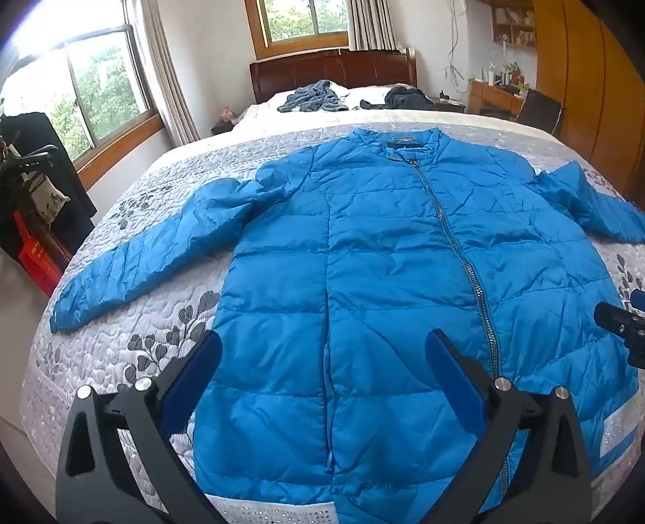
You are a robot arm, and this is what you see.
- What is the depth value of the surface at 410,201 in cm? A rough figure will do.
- 28 centimetres
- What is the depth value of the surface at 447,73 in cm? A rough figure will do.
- 195 centimetres
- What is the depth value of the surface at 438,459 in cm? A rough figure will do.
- 11 centimetres
